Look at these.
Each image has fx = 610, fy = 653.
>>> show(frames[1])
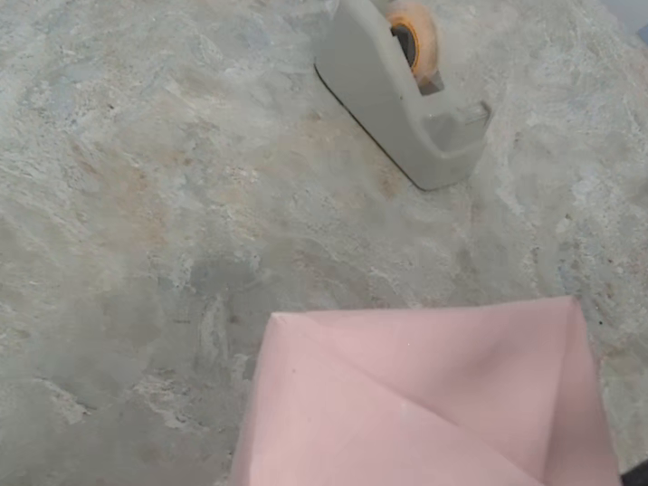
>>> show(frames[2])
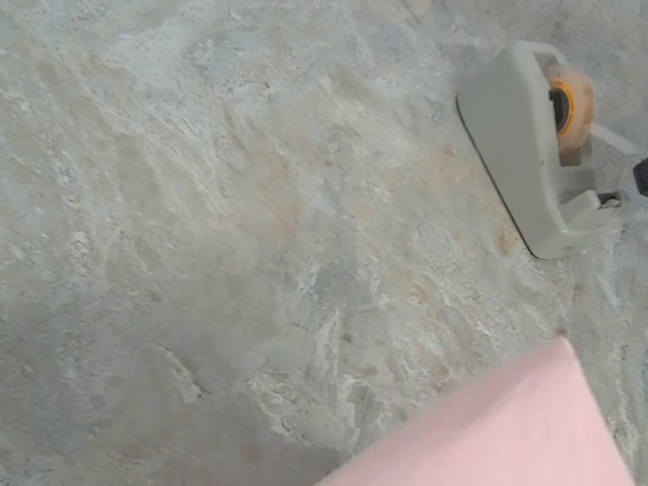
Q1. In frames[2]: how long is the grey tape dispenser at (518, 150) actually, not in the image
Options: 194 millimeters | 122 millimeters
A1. 122 millimeters

